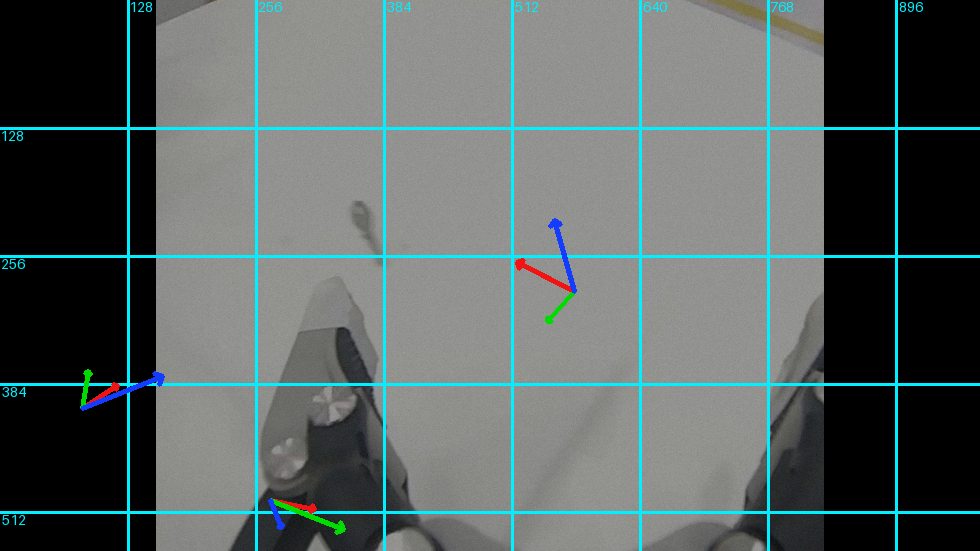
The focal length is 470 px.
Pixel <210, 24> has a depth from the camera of 19.2 inches.
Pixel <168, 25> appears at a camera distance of 19.7 inches.
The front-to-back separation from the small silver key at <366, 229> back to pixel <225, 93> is 4.7 inches.
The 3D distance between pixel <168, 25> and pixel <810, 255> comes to 24.8 inches.
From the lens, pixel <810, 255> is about 9.7 inches away.
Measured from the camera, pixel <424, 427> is 8.9 inches away.
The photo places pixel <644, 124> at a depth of 12.9 inches.
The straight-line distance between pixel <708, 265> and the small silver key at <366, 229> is 8.0 inches.
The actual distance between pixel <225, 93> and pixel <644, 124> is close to 13.8 inches.
